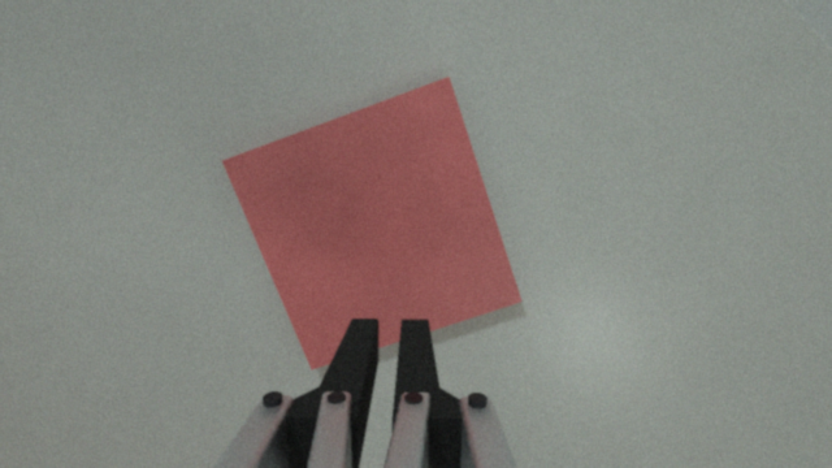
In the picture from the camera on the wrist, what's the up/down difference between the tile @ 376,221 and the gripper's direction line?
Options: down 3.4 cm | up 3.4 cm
up 3.4 cm
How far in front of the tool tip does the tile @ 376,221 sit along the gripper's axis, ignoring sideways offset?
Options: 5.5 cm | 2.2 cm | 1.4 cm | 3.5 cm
5.5 cm
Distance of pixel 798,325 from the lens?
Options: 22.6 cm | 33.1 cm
22.6 cm
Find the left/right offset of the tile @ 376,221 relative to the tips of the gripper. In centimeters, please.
left 0.9 cm
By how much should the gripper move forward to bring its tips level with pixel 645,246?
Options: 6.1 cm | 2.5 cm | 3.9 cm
6.1 cm
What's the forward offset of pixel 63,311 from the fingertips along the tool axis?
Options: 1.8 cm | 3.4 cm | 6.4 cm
6.4 cm
